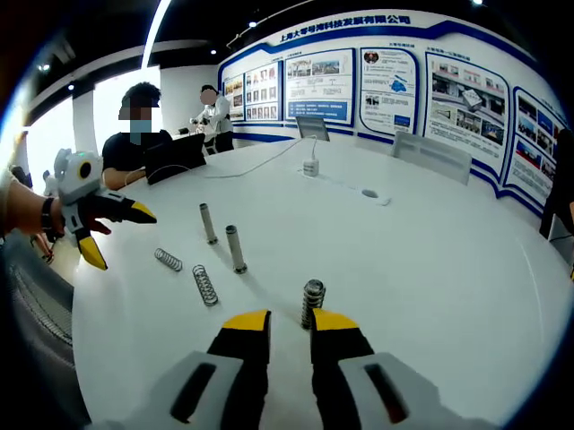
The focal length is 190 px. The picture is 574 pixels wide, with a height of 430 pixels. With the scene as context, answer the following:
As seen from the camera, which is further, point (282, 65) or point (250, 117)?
point (250, 117)

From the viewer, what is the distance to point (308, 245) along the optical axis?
24.8cm

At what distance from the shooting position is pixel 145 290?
0.544 feet

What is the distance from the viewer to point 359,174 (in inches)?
20.46

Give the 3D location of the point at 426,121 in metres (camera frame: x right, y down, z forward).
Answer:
(1.311, -0.974, 1.291)

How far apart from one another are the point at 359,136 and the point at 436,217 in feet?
6.52

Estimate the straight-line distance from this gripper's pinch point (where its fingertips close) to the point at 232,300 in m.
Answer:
0.08

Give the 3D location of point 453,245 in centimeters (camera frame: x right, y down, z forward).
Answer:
(28.4, 4.1, 23.9)

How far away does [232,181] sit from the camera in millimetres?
453

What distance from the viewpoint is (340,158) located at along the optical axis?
0.68 metres

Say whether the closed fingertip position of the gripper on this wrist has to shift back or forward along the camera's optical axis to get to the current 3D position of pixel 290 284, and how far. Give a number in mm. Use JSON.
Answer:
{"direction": "forward", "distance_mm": 68}

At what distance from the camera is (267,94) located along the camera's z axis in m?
2.64

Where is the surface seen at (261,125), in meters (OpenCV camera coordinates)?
(-0.535, -1.723, 3.064)

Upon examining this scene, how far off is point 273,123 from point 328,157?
8.529 ft

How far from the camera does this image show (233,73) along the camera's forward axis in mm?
2941

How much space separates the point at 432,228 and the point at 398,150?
2.266ft

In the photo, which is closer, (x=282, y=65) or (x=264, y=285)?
(x=264, y=285)

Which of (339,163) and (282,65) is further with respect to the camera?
(282,65)

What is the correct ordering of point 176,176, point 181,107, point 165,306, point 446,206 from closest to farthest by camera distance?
point 165,306
point 446,206
point 176,176
point 181,107

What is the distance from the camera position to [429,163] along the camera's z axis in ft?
2.28

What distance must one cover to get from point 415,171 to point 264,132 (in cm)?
298.8

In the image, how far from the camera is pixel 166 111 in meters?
2.84

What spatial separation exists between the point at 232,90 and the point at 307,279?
4.36 meters

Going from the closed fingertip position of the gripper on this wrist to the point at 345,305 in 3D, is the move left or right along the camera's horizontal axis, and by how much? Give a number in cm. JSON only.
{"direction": "right", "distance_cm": 5.0}

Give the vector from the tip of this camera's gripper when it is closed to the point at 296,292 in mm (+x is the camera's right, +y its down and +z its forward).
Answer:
(1, 11, 59)

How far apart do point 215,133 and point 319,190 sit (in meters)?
2.07

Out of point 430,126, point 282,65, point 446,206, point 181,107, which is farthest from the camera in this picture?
point 181,107
